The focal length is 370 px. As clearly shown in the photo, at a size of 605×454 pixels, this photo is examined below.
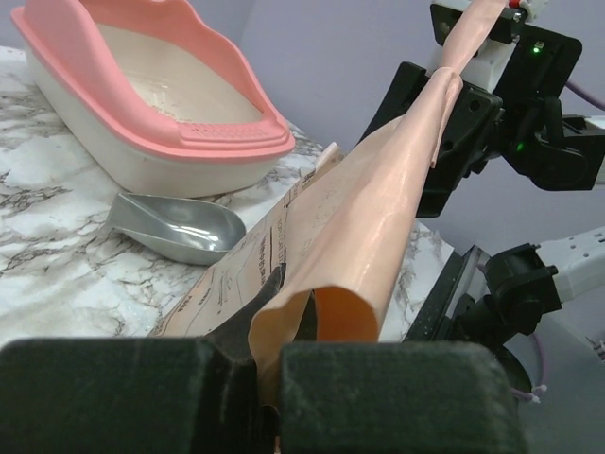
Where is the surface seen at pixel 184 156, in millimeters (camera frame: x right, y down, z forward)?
(-125, -78, 385)

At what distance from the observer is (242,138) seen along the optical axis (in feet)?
1.499

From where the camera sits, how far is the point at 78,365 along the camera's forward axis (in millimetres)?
33

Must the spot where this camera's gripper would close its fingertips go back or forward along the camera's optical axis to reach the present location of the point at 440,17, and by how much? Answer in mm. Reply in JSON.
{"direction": "forward", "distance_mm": 123}

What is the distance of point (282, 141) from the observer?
1.689ft

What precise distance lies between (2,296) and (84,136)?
219 mm

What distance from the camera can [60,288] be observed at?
309mm

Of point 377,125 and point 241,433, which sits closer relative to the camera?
point 241,433

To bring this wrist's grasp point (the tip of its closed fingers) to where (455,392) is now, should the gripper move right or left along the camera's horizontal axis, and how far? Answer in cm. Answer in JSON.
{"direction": "right", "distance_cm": 1.9}

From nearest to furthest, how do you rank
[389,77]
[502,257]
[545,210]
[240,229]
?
[240,229]
[502,257]
[545,210]
[389,77]

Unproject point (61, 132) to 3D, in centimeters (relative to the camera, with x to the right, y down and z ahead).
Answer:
(-30.5, -12.3, 45.9)

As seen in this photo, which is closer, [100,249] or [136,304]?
[136,304]

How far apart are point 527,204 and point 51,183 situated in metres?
0.777

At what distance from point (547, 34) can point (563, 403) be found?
0.488 meters

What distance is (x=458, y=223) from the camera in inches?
31.16

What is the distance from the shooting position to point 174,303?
1.149 feet

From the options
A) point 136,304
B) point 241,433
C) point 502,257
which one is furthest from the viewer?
point 502,257

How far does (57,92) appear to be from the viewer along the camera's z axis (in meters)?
0.438

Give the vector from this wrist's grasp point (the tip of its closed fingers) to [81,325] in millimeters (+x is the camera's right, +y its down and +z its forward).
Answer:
(-173, 57, 146)

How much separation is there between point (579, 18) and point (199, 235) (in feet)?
2.197

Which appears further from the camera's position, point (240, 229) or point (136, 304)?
point (240, 229)

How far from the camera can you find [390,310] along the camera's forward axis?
502 mm

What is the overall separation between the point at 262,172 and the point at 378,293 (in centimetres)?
48.3

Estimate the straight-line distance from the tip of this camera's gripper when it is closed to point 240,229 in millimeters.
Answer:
279

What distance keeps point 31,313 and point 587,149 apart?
0.492m

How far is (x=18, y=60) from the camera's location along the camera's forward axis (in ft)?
1.754

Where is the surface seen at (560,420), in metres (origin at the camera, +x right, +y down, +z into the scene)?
(0.337, 0.249, 0.483)
